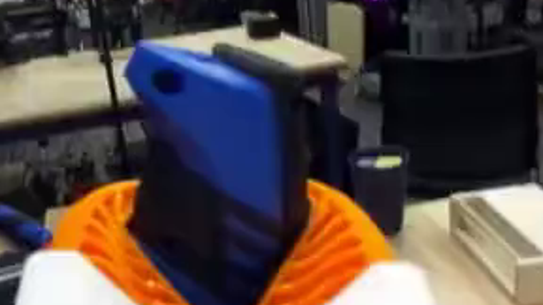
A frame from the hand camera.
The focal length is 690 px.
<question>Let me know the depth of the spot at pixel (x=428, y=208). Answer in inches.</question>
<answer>Approx. 39.2 in</answer>
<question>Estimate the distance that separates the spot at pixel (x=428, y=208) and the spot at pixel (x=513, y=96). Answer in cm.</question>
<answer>Approx. 104.0 cm</answer>
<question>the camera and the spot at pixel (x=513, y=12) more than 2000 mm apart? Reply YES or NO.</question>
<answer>YES</answer>
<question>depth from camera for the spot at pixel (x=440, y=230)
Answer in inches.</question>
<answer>Approx. 36.7 in</answer>
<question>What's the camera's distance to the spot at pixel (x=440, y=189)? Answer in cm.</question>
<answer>Approx. 196.3 cm</answer>
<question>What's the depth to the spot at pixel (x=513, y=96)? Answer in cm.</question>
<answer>Approx. 191.7 cm</answer>
